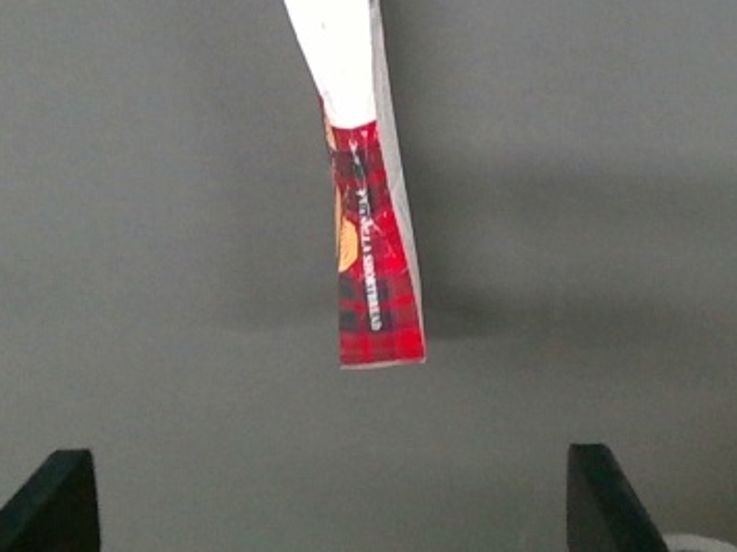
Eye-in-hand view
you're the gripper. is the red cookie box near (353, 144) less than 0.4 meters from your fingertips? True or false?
True.
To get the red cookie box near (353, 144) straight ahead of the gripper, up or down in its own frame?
Up.
